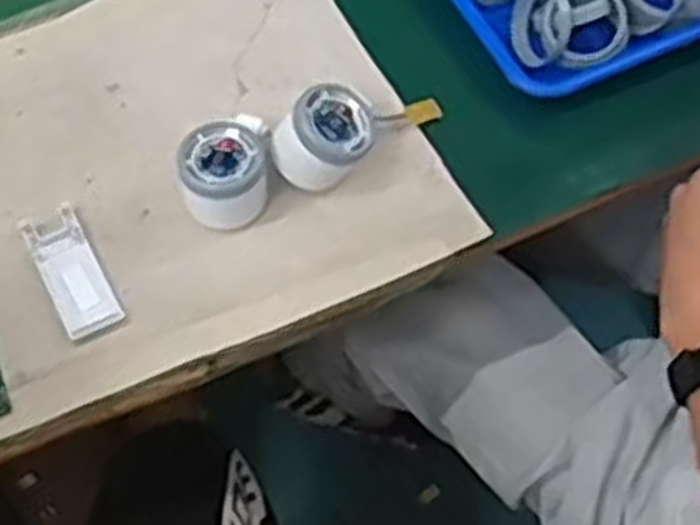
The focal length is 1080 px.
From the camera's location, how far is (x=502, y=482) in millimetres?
915

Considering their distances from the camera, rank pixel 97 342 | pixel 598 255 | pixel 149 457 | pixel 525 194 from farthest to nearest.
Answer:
pixel 598 255
pixel 149 457
pixel 525 194
pixel 97 342

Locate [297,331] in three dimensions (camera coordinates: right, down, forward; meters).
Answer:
(-0.036, 0.046, 0.724)

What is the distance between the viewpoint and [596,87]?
2.721 ft

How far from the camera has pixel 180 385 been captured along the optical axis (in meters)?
0.71

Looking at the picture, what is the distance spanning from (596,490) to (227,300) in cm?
31.4

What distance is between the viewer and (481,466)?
3.060 feet

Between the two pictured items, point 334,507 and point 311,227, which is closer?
point 311,227

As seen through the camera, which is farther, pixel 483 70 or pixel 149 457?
pixel 149 457

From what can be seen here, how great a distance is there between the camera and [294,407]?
1500mm

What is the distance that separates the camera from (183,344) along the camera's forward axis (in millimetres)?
712

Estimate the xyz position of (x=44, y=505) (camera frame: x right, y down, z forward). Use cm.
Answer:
(-41.8, 33.2, 144.2)

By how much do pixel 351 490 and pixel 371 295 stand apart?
78.3cm

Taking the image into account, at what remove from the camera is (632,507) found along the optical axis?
0.81 m

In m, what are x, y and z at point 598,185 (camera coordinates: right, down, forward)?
(0.180, -0.056, 0.814)

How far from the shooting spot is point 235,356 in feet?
2.35

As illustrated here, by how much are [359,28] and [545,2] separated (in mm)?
144

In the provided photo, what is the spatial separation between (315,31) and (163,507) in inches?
16.71

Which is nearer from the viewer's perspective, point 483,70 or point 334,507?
point 483,70

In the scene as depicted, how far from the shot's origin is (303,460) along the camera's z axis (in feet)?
4.83

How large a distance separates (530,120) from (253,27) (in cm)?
23.2

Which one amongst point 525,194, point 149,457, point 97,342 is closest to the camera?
point 97,342

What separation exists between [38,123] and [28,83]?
0.04 metres
